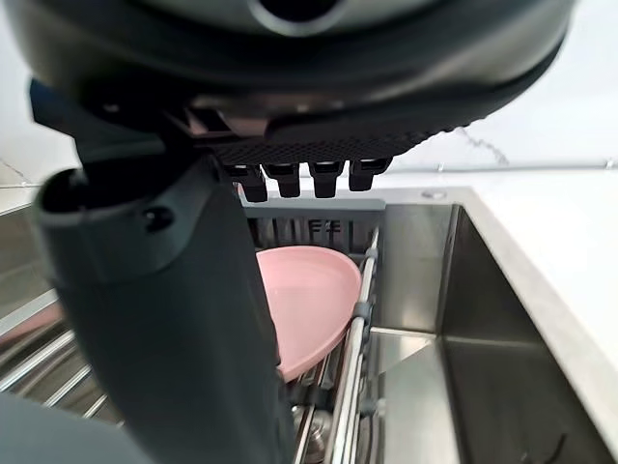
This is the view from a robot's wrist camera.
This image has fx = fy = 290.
Give me the depth of the spot at 398,364. Tell me briefly.
Around 14.3 in.
From where the camera stands, is the spot at 143,149 or the spot at 489,255 closer? Tell me briefly.
the spot at 143,149
How far is the spot at 458,162 beyond the spot at 415,231 as seen from the camera? Answer in a sentence.
It's 4.4 in deeper.
Along the viewing direction, how far away is the spot at 566,65? Tell me briefly.
Around 14.5 in.
What's the distance between the spot at 143,149 and the spot at 415,231? Tell me briefly.
Somewhere around 12.8 in.
Could you estimate how far the spot at 518,394 is from the camera? Tell me briefly.
7.1 in from the camera.
What distance is there between the spot at 566,65 and the spot at 458,162? Tell me briefly.
Estimated: 6.7 in.
